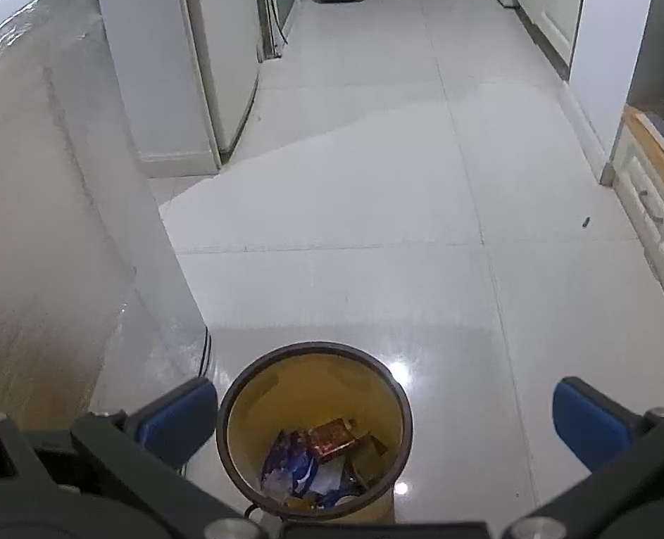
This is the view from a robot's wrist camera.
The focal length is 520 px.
How much more distant from the viewpoint is the wastebasket at (238, 402) than pixel (60, 271) (centimetres)?
Answer:
17.2 cm
Measured from the camera, is pixel (432, 5) farther than pixel (237, 404)?
Answer:
yes
Estimate, in the real 3D scene, the distance from the wastebasket at (238, 402) to pixel (250, 3). Measure in centimetres.
Answer:
137.9 cm
At what distance from the camera does pixel (250, 3) appear (centimetres)?
Answer:
156.2 cm
Check whether pixel (610, 22) lies at a greater depth than pixel (226, 72).
Answer:
no
Pixel (439, 294) is how far from the camera (centimetres)?
Answer:
107.5 cm
How long would a straight line from pixel (432, 5) to pixel (237, 404) be (centimetres)?
Answer:
218.3 cm
Roughly how far is pixel (439, 294) from pixel (610, 22) in the actual scene (centimetres)?
Answer:
85.3 cm
